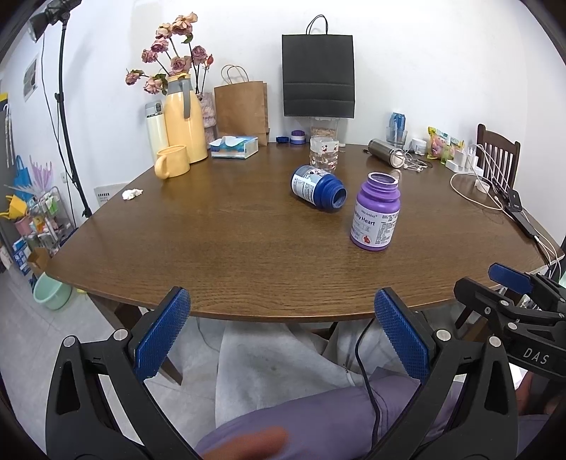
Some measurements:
[request] Would you say the spot at (x=410, y=158) is behind the purple bottle at (x=377, y=212), depth-wise, from the camera's view?
[reply] yes
[request] Verify: the spot at (x=136, y=151) has smaller depth from the camera than the blue bottle at (x=318, y=189).
[reply] no
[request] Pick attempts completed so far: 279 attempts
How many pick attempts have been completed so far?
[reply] 279 attempts have been completed so far.
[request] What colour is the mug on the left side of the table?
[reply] The mug is yellow.
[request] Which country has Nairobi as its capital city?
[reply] Nairobi is the capital of Kenya.
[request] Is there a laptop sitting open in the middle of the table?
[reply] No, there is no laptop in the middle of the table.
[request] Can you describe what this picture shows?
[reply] A gripper with blue pads faces a brown wooden table holding a purple bottle, a blue bottle lying on its side, a yellow pitcher with flowers and various other items against a white wall.
[request] If you measured from the camera, would the spot at (x=123, y=173) or the spot at (x=461, y=169) be closer?
[reply] The nearer one is the spot at (x=461, y=169).
